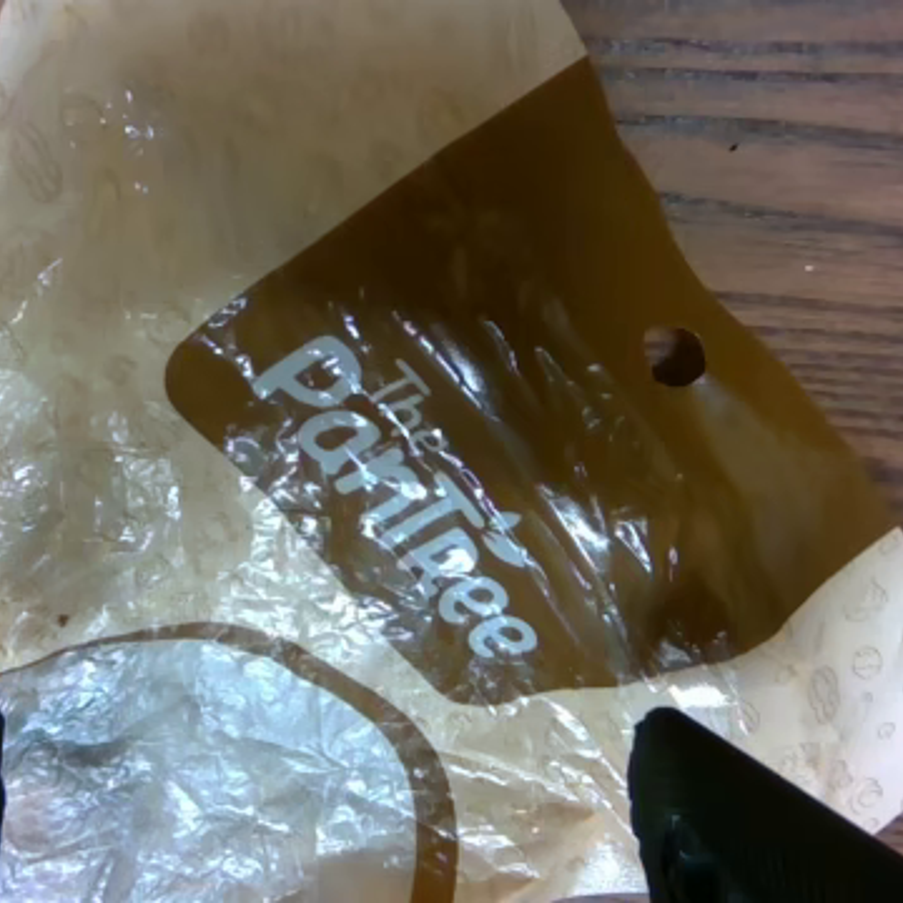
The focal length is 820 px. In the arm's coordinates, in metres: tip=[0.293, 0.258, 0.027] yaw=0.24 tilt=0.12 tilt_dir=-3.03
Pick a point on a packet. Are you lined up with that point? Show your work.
Packet: at (234, 472)
Going straight down, the gripper lands at: (353, 640)
Error right in the picture ≈ -0.017 m
Error up in the picture ≈ 0.025 m
Picture right, in the arm's axes = (cos(yaw), sin(yaw)) = (cos(0.24), sin(0.24)) = (0.971, 0.238)
Picture up, in the arm's axes = (-sin(yaw), cos(yaw)) = (-0.238, 0.971)
Move = error right × picture right + error up × picture up = -0.017 × (0.971, 0.238) + 0.025 × (-0.238, 0.971) = (-0.022, 0.020) m
New position = tip + move = (0.293, 0.258) + (-0.022, 0.020) = (0.271, 0.278) m
Length of the move = √((-0.022)² + 0.020²) = 0.030 m
Lined up (within 0.02 m)? 0.030 ≥ 0.02, so no
